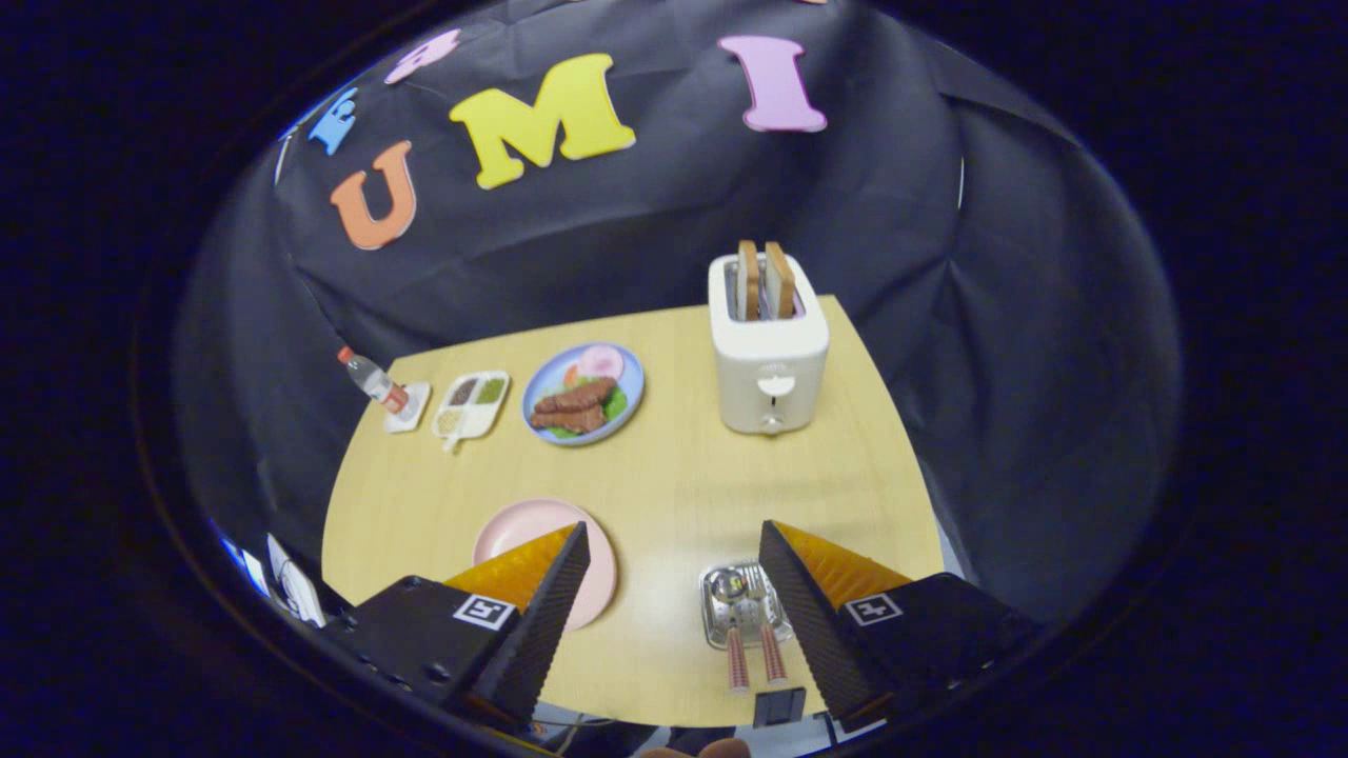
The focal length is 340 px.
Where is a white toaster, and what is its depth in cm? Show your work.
Location: (770, 351)
Endpoints: (714, 348), (828, 338)
Span in pixels = sqrt((828 - 714)^2 + (348 - 338)^2) = 114 px
Actual span: about 11.4 cm
Distance from the camera = focal length * actual span / span in pixels = 340 * 11.4 / 114 = 34.0 cm
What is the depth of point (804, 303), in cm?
34.8
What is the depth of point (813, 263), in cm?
67.2
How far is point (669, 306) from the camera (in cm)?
75.5
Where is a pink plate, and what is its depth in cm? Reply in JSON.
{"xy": [535, 517], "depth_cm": 37.7}
